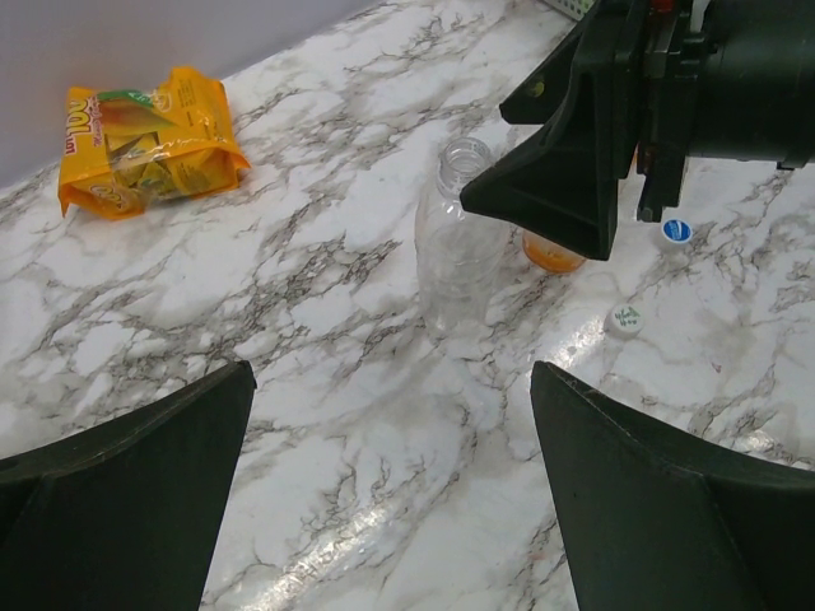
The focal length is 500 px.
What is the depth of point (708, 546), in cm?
6.2
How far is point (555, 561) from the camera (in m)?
0.36
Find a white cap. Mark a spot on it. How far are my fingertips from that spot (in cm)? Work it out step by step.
Where the fingertips would meet: at (389, 374), depth ≈ 14.9 cm
White cap: at (624, 323), depth ≈ 43.8 cm
Ahead = object depth - fingertip depth = 43.8 - 14.9 = 28.9 cm
Right of the fingertips ≈ 19.5 cm
Down from the fingertips ≈ -0.8 cm
Total distance = √(ahead² + right² + down²) = √(28.9² + 19.5² + (-0.8)²) = 34.9 cm
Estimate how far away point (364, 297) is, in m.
0.46
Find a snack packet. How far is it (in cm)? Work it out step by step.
Location: (140, 149)
Edges: (63, 160), (230, 127)
Size in pixels = √((230 - 63)² + (160 - 127)²) = 170 px
Physical size ≈ 15.8 cm
Distance = focal length × physical size / size in pixels = 500 × 15.8 / 170 = 46.5 cm
